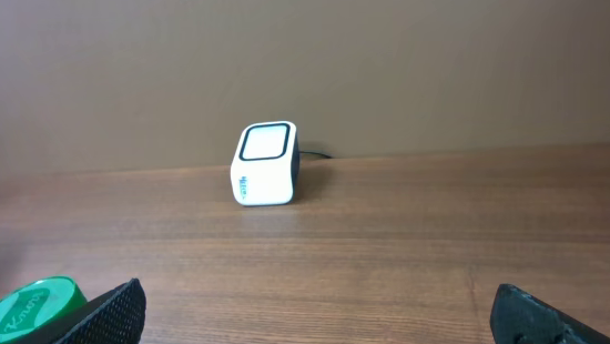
As seen in the photo, which lies farther from the camera: the spot at x=102, y=313 or the spot at x=581, y=283?
Answer:
the spot at x=581, y=283
As seen in the photo, which lies farther from the camera: the spot at x=266, y=341 or the spot at x=242, y=186?
Answer:
the spot at x=242, y=186
Find the distance between the spot at x=392, y=306 and the spot at x=266, y=341.
Answer:
11.5 centimetres
Tell me how far into the scene the spot at x=392, y=306 sits, measured from the camera.
Answer:
32.3 centimetres
Give me the depth of the spot at x=265, y=325.
Answer:
32.8 centimetres
